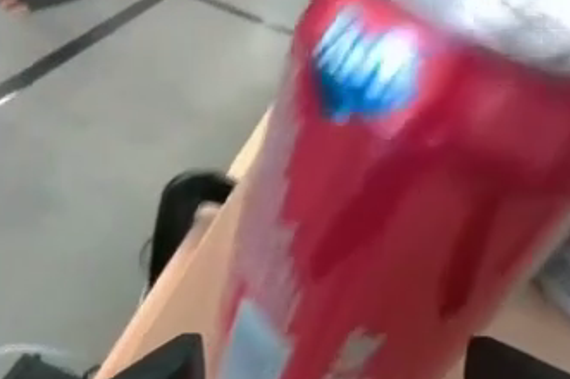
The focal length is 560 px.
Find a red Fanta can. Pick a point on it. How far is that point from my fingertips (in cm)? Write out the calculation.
Where the fingertips would meet: at (337, 359), depth ≈ 11.0 cm
Red Fanta can: at (450, 135), depth ≈ 9.0 cm
Ahead = object depth − fingertip depth = 9.0 − 11.0 = -2.0 cm
Right of the fingertips ≈ 1.7 cm
Down from the fingertips ≈ -4.0 cm
Straight-line distance = √(ahead² + right² + down²) = √((-2.0)² + 1.7² + (-4.0)²) = 4.8 cm
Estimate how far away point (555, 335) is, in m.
0.219
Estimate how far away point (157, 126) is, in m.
1.890
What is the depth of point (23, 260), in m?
1.379
